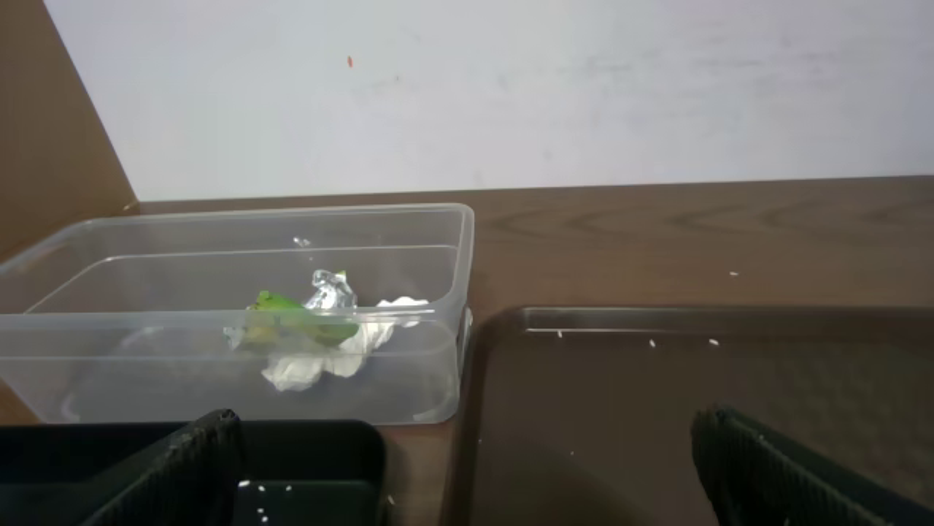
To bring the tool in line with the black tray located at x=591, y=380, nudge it right.
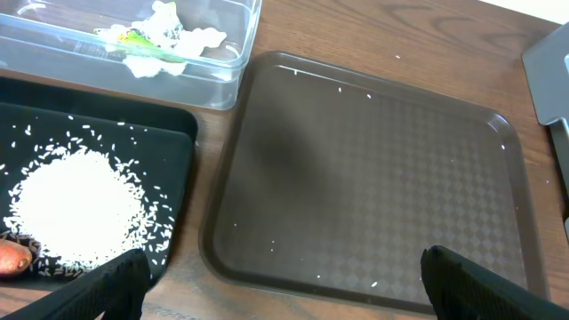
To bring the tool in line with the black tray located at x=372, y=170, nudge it right.
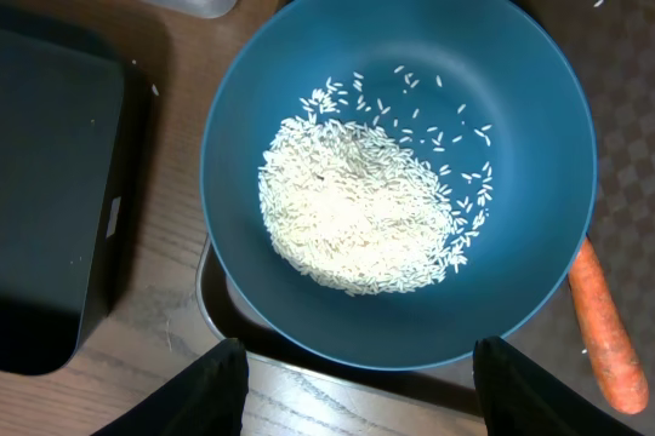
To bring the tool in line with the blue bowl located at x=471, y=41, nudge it right.
